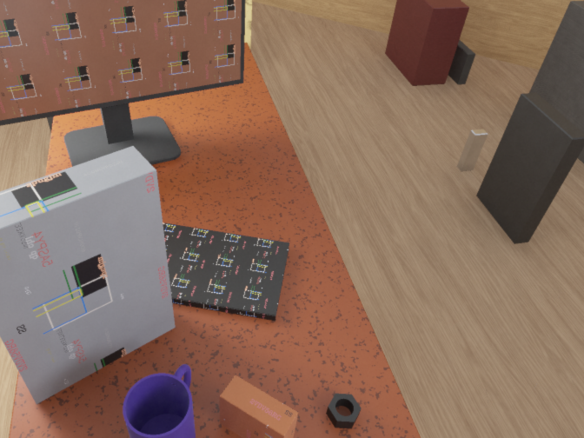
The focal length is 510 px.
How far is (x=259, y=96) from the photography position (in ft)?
4.203

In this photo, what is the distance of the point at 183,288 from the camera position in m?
0.804

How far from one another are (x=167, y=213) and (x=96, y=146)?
0.257 metres

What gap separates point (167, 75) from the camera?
1.018 meters

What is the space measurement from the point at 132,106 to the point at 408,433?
92.7 centimetres

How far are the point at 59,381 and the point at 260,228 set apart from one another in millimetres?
421

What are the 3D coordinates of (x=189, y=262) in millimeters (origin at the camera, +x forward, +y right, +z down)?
(843, -172, 73)

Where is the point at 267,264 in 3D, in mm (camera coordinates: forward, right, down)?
(856, -42, 77)

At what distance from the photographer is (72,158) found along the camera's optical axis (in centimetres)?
102.3

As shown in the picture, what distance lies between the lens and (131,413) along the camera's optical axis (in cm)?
59.7

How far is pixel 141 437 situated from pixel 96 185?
0.907ft

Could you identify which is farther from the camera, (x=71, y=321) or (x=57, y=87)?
(x=57, y=87)

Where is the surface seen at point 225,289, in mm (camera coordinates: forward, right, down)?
(809, -106, 113)

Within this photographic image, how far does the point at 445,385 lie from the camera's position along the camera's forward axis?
5.597ft

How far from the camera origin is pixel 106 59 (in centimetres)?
94.0

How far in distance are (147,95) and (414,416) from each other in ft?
4.110

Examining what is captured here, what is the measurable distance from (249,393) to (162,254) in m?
0.205

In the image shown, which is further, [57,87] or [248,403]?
[57,87]

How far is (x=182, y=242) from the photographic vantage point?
2.870 feet

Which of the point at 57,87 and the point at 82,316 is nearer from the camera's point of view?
the point at 82,316

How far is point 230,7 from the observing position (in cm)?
98.9
